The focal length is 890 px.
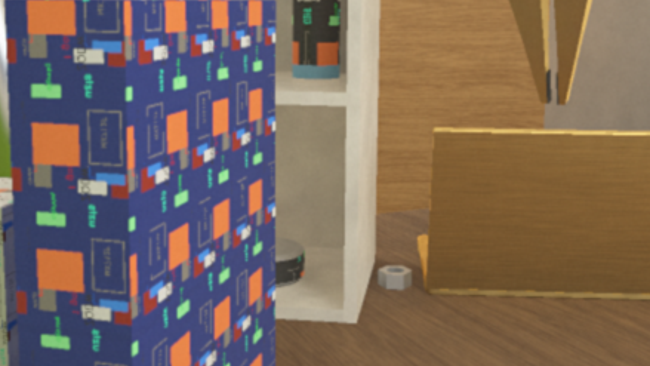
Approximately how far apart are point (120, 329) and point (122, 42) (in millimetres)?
131

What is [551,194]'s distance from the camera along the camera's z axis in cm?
90.5

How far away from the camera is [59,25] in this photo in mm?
390

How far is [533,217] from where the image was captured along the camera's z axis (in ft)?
3.013

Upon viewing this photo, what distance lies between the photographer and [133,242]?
40.6 centimetres

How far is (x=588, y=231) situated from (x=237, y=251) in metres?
0.502

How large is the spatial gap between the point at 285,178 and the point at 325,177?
0.049m

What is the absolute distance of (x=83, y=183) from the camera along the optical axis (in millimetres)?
402

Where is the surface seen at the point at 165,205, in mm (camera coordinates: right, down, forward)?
(-78, 11, 435)

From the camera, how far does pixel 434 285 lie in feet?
3.159

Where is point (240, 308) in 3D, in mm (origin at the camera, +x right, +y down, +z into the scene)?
(-52, 77, 553)

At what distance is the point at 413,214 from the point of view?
4.350 feet

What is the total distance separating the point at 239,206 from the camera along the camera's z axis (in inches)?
21.16

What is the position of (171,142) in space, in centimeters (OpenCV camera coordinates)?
(-7.5, -2.0, 43.6)

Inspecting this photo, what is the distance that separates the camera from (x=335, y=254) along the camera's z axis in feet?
3.523
